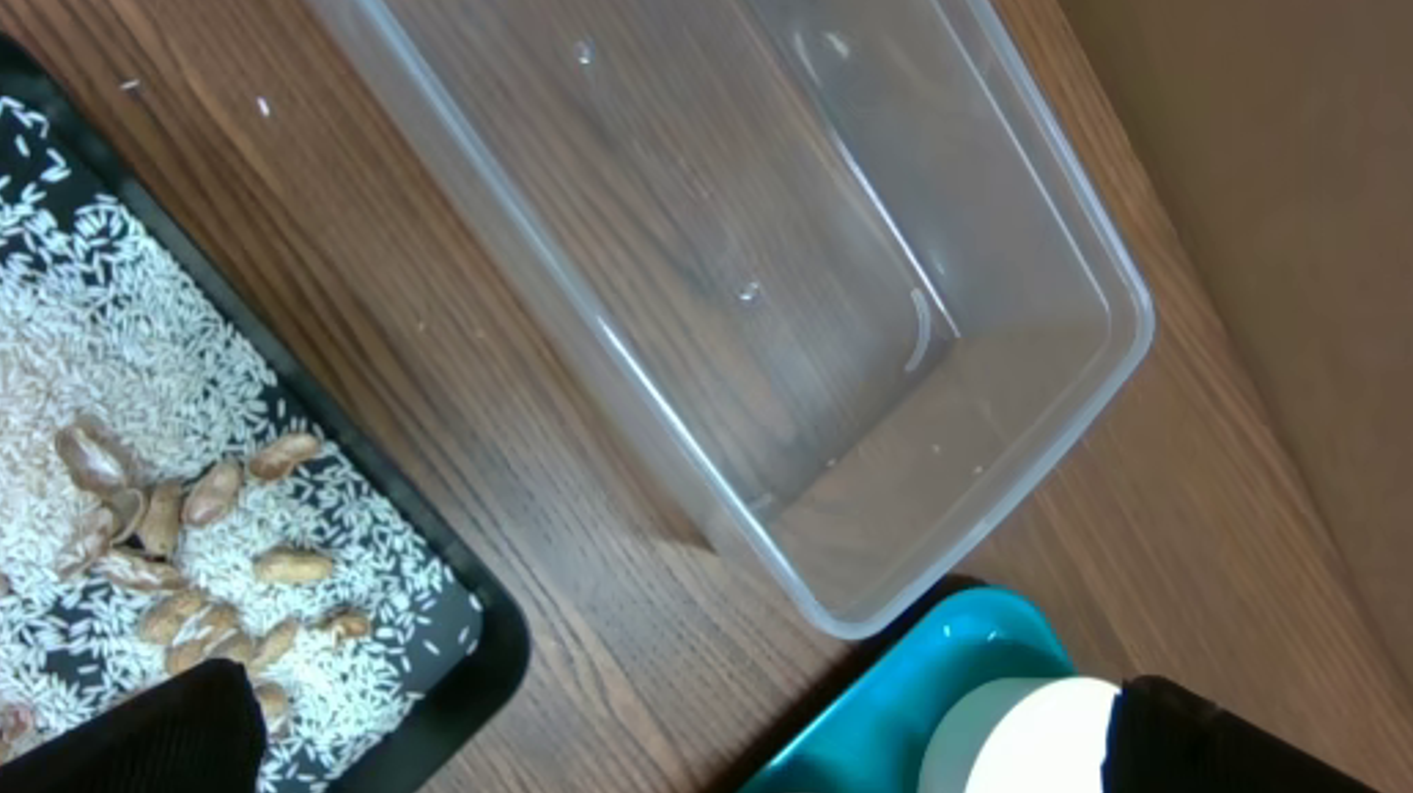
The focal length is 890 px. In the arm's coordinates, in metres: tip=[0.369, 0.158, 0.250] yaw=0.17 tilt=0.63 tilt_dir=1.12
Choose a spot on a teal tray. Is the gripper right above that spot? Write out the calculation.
Teal tray: at (978, 640)
Going straight down, the gripper lands at: (413, 511)
Error right in the picture ≈ 0.260 m
Error up in the picture ≈ -0.067 m
Picture right, in the arm's axes = (cos(yaw), sin(yaw)) = (cos(0.17), sin(0.17)) = (0.986, 0.169)
Picture up, in the arm's axes = (-sin(yaw), cos(yaw)) = (-0.169, 0.986)
Move = error right × picture right + error up × picture up = 0.260 × (0.986, 0.169) + (-0.067) × (-0.169, 0.986) = (0.268, -0.022) m
New position = tip + move = (0.369, 0.158) + (0.268, -0.022) = (0.637, 0.136) m
Length of the move = √(0.268² + (-0.022)²) = 0.269 m
Lined up (within 0.02 m)? 0.269 ≥ 0.02, so no
